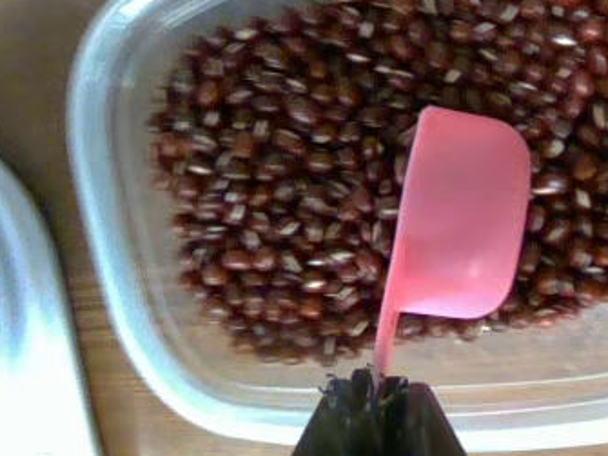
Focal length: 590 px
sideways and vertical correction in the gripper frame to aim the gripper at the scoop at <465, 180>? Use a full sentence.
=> The in-plane displacement from the gripper axis to the scoop at <465, 180> amounts to 1.5 cm right and 2.6 cm up.
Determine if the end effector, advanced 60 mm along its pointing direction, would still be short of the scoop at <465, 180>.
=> nope
